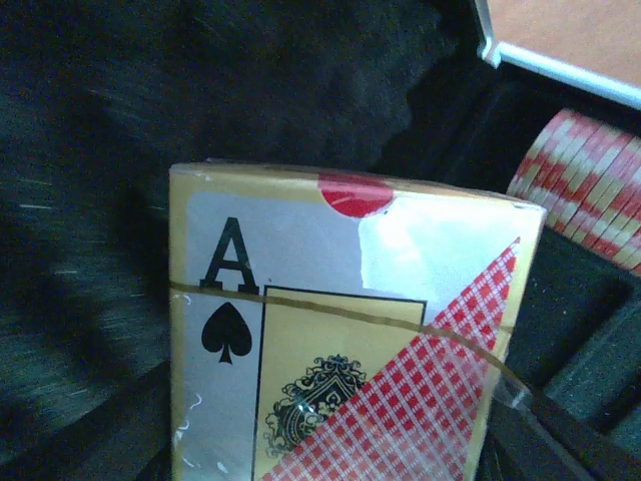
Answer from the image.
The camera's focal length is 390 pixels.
- the red-white deck at (351, 330) camera range: 70 mm.
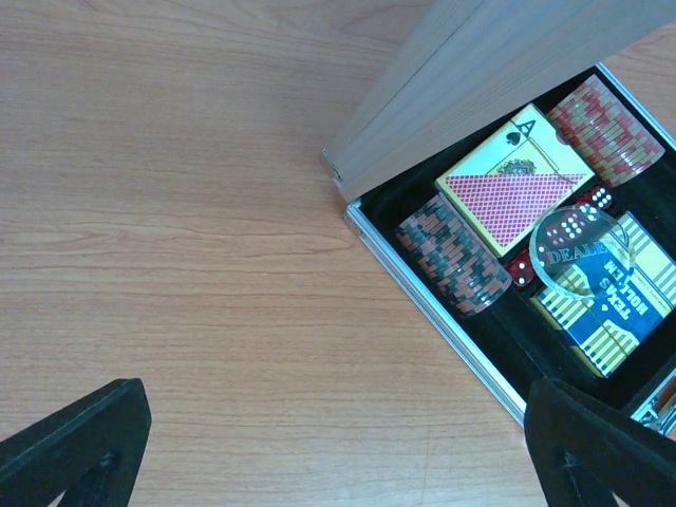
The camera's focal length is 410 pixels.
- the surface at (161, 392) camera range: 248 mm.
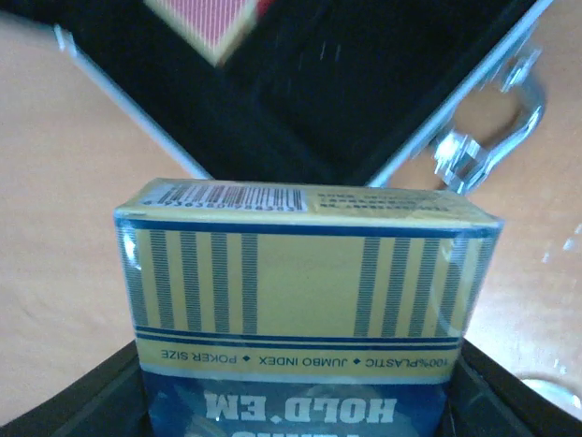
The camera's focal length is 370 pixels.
- the surface at (204, 298) camera range: 67 mm.
